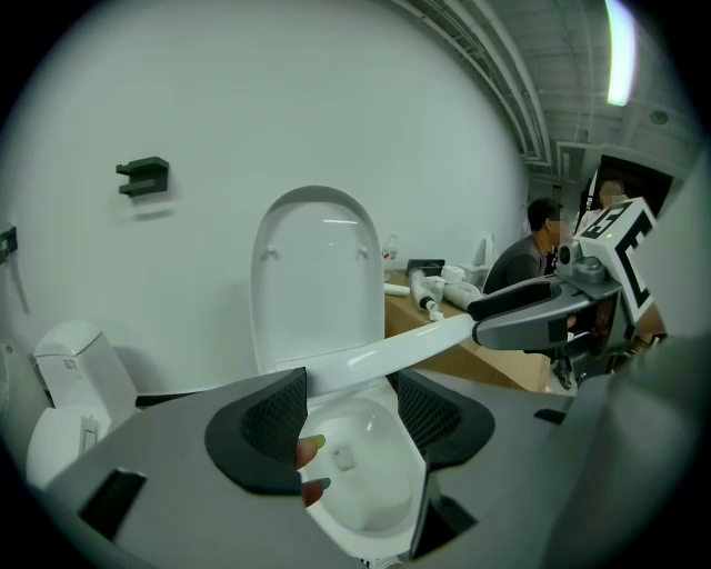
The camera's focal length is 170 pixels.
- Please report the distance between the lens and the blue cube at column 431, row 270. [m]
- I can't answer that: there isn't a blue cube in the photo.
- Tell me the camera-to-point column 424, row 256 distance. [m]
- 1.026 m.
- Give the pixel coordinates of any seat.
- column 377, row 353
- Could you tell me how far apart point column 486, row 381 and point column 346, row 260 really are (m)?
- 0.469 m.
